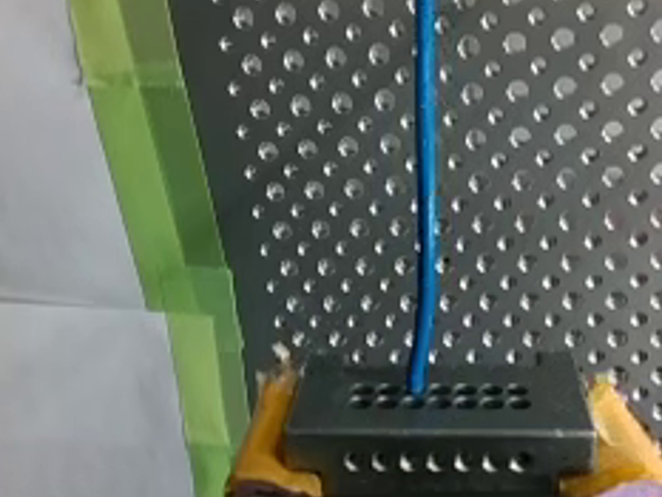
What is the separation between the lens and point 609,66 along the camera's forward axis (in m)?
0.351

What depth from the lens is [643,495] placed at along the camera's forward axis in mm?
115

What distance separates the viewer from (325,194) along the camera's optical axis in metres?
0.411

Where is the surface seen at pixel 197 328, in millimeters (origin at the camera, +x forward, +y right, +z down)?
(461, -70, 42)

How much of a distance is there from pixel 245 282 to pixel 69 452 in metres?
0.179

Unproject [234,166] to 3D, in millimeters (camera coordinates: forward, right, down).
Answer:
(420, -46, -39)

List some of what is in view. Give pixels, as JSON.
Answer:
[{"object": "thin blue cable", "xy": [424, 166]}, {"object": "small grey rectangular connector", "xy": [438, 416]}]

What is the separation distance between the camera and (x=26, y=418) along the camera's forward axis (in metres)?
0.531

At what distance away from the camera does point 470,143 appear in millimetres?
383

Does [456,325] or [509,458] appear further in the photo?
[456,325]

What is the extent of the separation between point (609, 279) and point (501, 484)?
286 mm

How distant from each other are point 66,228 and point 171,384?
100mm

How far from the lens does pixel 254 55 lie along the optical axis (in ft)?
1.304

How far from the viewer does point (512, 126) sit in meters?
0.372

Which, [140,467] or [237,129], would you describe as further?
[140,467]

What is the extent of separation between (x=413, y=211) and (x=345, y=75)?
0.069m

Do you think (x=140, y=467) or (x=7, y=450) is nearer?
(x=140, y=467)

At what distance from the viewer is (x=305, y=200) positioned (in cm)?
41.5
